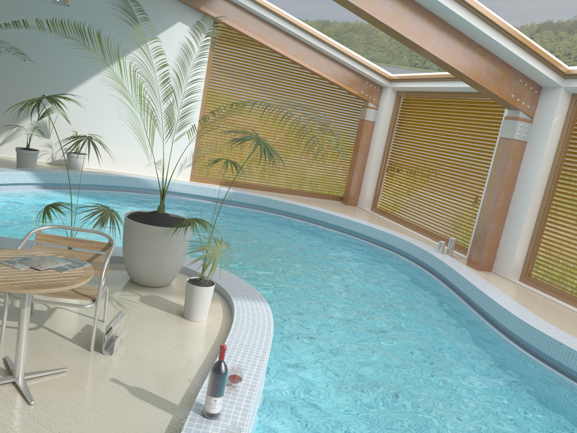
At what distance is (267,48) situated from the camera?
11450 millimetres

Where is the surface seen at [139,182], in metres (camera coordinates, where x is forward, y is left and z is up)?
(10.50, 3.13, 0.72)

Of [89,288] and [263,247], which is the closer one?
[89,288]

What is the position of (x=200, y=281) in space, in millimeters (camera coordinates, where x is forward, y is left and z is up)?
(4301, 754, -555)

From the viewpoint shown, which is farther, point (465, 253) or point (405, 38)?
point (465, 253)

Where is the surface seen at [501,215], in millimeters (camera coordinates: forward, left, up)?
(8151, -3470, 23)

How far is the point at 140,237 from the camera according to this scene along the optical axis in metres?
4.64

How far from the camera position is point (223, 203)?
11.2 meters

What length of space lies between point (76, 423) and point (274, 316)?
2873 mm

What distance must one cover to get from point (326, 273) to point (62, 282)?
5000mm

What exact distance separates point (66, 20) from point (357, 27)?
10356 millimetres

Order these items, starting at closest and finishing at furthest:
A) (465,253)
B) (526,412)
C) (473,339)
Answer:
1. (526,412)
2. (473,339)
3. (465,253)

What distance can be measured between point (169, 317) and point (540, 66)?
631 cm

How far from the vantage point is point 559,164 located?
7.65 meters

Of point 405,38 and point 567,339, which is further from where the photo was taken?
point 405,38

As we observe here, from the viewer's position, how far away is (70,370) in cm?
322

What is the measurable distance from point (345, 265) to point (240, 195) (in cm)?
386

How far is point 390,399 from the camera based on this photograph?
13.6 ft

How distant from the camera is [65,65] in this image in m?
10.3

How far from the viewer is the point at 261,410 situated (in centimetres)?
363

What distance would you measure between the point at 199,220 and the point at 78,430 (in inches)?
79.2

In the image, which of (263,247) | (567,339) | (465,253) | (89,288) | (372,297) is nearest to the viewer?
(89,288)

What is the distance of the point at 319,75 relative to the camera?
11.9m
